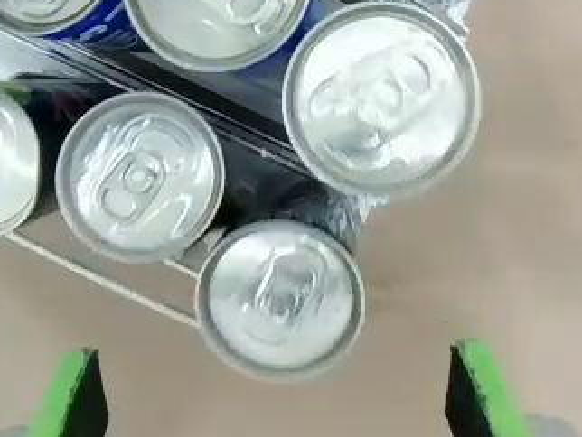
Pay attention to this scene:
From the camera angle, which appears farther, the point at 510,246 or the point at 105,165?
the point at 510,246

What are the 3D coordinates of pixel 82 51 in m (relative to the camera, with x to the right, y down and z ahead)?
(-0.104, -0.082, 0.303)

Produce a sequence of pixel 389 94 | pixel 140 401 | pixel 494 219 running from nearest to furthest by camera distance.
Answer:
pixel 389 94 < pixel 494 219 < pixel 140 401

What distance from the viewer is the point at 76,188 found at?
0.636 ft

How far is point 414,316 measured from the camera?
32.8 centimetres

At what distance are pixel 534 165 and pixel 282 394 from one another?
17.7cm

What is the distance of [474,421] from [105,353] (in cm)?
26.0

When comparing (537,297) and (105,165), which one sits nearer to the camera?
(105,165)

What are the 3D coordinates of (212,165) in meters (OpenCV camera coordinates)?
(-0.024, -0.016, 0.193)

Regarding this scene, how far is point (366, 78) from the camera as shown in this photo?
16.4 cm

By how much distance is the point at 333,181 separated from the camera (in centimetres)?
17.2

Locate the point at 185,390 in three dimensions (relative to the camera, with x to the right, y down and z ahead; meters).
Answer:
(-0.058, 0.096, 0.348)

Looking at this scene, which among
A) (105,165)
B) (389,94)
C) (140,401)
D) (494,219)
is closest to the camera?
(389,94)

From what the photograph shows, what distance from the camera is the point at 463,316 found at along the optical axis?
0.33m

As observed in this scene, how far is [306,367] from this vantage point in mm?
206

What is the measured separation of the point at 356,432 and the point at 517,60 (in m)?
0.21

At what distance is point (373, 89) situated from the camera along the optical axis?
0.17 meters

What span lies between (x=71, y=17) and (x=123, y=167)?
0.157 feet

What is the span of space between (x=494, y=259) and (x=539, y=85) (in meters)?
0.09

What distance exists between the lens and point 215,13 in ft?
0.54

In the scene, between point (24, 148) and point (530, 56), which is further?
point (530, 56)

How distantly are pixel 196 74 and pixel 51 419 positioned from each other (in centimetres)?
21.8

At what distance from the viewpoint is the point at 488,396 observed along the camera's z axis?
128 millimetres
